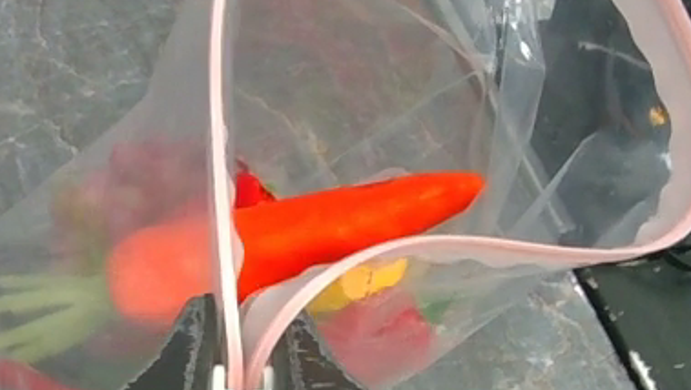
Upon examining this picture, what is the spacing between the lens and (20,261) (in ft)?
1.28

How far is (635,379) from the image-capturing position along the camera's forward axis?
16.31 inches

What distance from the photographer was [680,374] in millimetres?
414

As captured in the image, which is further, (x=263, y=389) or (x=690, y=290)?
(x=690, y=290)

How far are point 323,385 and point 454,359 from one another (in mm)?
315

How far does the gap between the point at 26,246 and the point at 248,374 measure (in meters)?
0.33

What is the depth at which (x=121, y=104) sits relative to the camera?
18.98 inches

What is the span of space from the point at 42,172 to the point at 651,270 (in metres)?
0.35

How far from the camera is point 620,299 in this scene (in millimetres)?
439

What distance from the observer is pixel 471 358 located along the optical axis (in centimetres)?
40.3

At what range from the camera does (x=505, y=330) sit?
16.44 inches

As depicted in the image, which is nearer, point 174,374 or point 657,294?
point 174,374

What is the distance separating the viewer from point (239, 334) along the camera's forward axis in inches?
4.74

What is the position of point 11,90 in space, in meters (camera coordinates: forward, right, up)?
(0.477, -0.210, 0.066)

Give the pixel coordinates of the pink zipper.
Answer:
(217, 104)

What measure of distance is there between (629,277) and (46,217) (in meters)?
0.32

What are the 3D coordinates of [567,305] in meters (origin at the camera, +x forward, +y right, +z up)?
(0.434, 0.117, -0.059)
